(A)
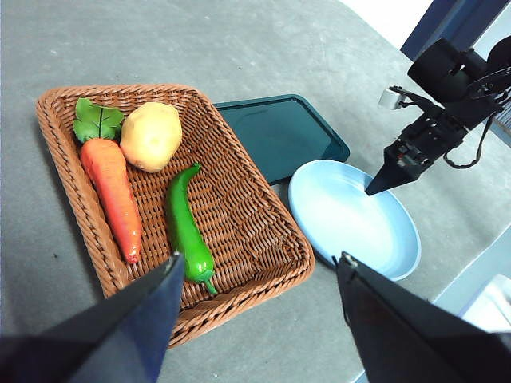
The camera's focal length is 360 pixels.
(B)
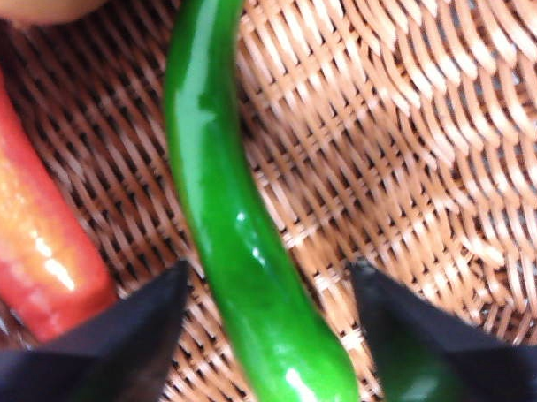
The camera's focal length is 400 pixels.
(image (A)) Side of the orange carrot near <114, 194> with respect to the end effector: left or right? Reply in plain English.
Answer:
That's left.
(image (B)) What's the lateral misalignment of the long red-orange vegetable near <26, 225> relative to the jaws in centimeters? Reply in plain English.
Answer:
My estimate is 6.3 centimetres to the left.
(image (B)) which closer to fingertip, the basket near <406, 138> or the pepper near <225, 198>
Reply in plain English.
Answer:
Should be the pepper.
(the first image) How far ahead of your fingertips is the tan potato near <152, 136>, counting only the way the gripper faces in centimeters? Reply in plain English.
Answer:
26.3 centimetres forward.
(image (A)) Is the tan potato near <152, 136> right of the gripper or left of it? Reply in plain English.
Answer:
I'm going with left.
